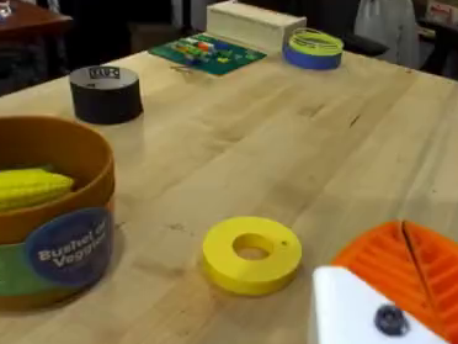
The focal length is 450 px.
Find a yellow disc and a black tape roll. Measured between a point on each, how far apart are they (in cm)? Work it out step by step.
Yellow disc: pixel (251, 252), depth ≈ 41.6 cm
Black tape roll: pixel (105, 95), depth ≈ 56.2 cm
Offset across the image ≈ 26.9 cm
Depth offset = 56.2 − 41.6 = 14.6 cm
Distance = √(offset across the image² + depth offset²) = √(26.9² + 14.6²) = 30.6 cm
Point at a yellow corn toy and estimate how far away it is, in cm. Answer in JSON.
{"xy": [9, 188], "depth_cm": 33.7}
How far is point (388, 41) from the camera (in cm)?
157.2
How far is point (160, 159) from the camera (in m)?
0.530
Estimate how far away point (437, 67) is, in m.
1.703
